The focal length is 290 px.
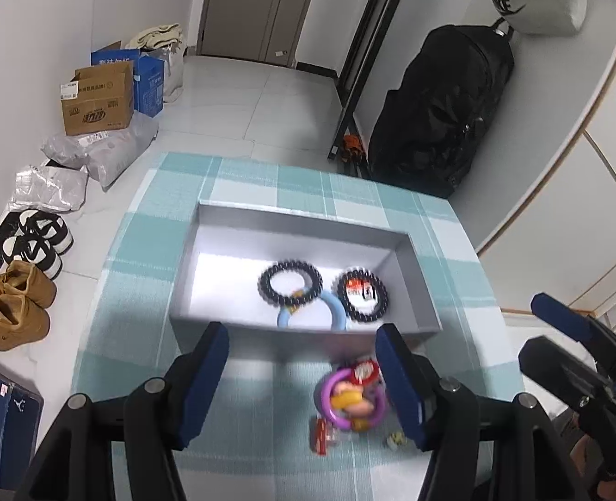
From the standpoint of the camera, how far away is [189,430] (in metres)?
0.06

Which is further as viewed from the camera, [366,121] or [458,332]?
[366,121]

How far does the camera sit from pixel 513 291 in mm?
661

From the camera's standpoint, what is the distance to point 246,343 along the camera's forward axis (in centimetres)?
16.8

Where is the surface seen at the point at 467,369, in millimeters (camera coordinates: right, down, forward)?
(162, 118, 236)

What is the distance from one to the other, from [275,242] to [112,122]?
3.154 ft

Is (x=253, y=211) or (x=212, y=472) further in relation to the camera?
(x=253, y=211)

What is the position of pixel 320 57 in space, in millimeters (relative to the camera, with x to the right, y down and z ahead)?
(118, -1635, 2010)

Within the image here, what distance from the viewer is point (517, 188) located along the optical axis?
40.8cm

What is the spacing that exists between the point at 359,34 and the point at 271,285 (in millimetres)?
2129

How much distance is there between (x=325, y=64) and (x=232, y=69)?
80.3cm

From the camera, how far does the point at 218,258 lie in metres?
0.24

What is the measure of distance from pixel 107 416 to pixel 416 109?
23.98 inches

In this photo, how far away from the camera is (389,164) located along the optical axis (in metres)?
0.60

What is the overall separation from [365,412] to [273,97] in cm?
175.5

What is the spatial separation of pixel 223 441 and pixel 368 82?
57.60 inches

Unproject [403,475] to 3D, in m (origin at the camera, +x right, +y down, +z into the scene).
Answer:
(0.075, 0.172, 0.160)

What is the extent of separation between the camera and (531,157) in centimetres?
37.1

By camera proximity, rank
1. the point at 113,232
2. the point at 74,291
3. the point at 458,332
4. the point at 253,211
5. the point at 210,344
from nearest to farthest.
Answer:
the point at 210,344 → the point at 253,211 → the point at 458,332 → the point at 74,291 → the point at 113,232

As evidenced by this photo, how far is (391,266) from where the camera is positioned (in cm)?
26.0

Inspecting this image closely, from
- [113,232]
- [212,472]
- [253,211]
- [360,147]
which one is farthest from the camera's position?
[360,147]

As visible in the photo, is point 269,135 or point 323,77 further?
point 323,77

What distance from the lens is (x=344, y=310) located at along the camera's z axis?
23.4 cm
